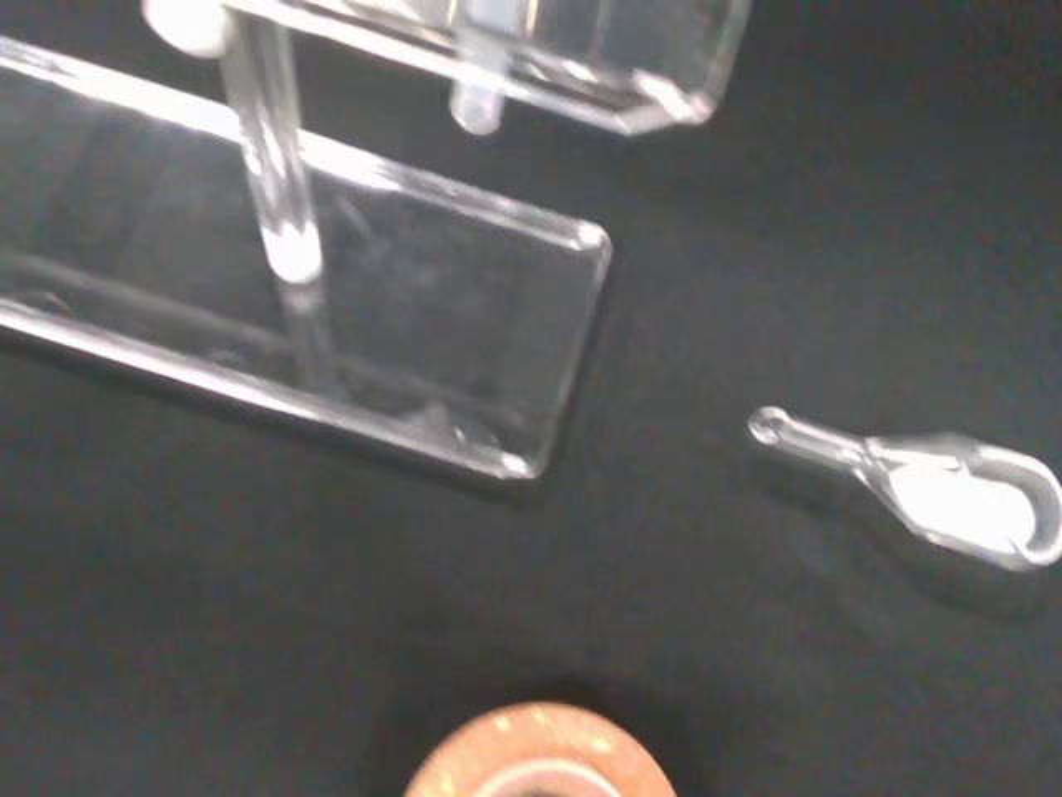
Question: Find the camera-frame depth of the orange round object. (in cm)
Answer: 27.7

